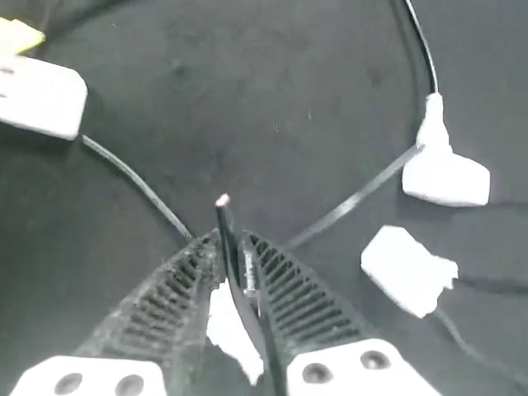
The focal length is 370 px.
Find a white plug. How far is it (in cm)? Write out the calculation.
Pixel: (411, 275)
Opposite edges: (368, 245), (439, 293)
Size in pixels = √((439 - 368)² + (293 - 245)²) = 86 px
Actual size ≈ 5.4 cm
Depth = focal length × actual size / size in pixels = 370 × 5.4 / 86 = 23.2 cm
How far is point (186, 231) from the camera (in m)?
0.22
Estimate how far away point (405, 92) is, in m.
0.26
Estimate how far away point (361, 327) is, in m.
0.09
